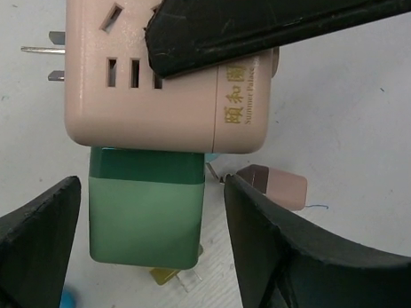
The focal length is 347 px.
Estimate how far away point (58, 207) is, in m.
0.119
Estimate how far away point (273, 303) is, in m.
0.084
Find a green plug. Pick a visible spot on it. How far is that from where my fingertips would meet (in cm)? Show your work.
Where the fingertips would meet: at (153, 181), depth ~ 14.8 cm
Green plug: at (146, 206), depth ~ 12.1 cm
Ahead = object depth - fingertip depth = 12.1 - 14.8 = -2.7 cm
Right of the fingertips ~ -0.1 cm
Down from the fingertips ~ 0.4 cm
Straight-line distance = sqrt(ahead**2 + right**2 + down**2) = sqrt((-2.7)**2 + (-0.1)**2 + 0.4**2) = 2.7 cm
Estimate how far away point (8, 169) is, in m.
0.272
